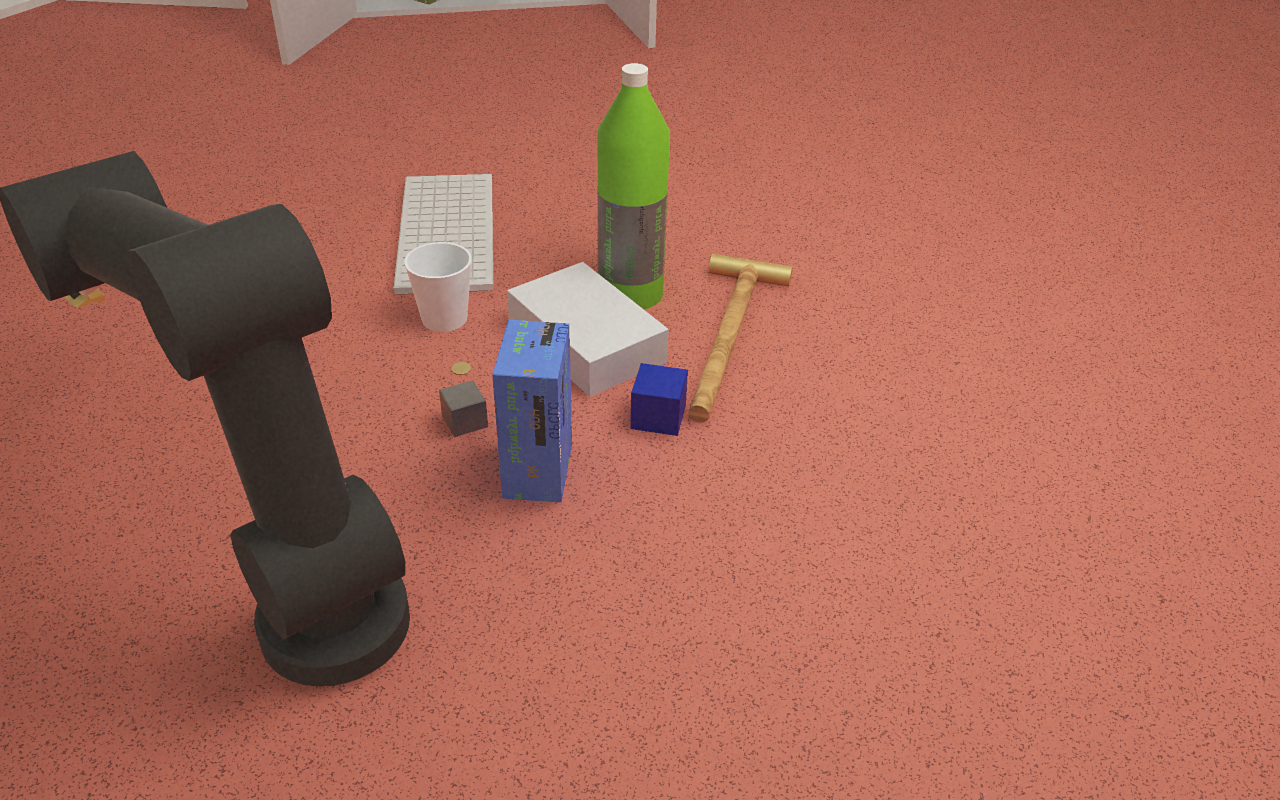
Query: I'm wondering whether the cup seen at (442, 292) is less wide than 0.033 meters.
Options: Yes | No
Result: No
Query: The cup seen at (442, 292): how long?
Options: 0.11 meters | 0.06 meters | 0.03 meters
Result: 0.11 meters
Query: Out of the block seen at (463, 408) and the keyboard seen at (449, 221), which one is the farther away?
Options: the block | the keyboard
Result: the keyboard
